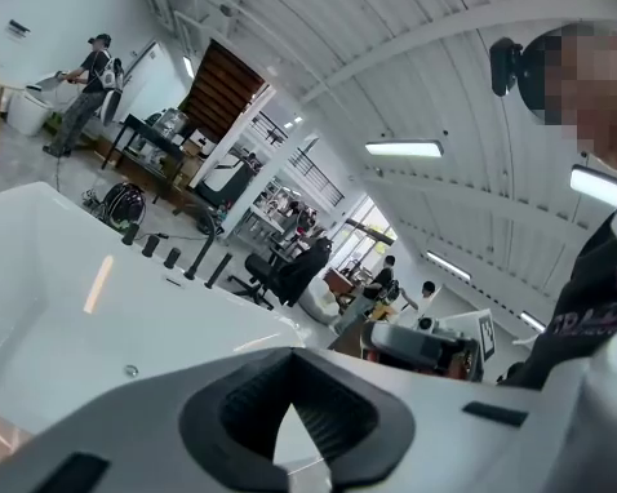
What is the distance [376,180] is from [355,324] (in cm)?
262.3

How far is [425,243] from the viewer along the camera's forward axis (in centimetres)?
429.4

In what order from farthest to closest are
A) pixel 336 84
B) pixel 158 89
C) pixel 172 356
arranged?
1. pixel 158 89
2. pixel 336 84
3. pixel 172 356

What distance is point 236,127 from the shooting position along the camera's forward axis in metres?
2.782

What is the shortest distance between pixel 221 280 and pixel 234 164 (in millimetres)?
2189

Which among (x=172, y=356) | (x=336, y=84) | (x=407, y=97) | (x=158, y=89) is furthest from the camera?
(x=158, y=89)

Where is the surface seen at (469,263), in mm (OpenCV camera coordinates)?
(3313, 333, 3439)

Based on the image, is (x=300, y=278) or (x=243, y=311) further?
(x=300, y=278)

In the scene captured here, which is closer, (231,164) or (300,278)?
(300,278)

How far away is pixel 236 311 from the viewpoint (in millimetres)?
820

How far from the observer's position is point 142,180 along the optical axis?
208.2 centimetres

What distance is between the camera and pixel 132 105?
102.30 inches

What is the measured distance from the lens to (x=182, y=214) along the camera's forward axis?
254.7 centimetres

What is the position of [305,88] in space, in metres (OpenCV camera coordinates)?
(0.002, -2.466, 2.563)

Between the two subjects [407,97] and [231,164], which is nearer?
[407,97]

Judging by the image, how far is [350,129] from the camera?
2.886 metres

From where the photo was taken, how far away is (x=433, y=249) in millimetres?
4222

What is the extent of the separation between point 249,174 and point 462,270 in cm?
440.7

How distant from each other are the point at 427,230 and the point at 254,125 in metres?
7.334

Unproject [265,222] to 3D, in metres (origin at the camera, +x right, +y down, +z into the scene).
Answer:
(-0.716, -0.403, 3.164)

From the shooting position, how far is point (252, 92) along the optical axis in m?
2.942

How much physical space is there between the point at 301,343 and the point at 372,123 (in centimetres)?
280.1

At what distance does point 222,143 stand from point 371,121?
2295 millimetres
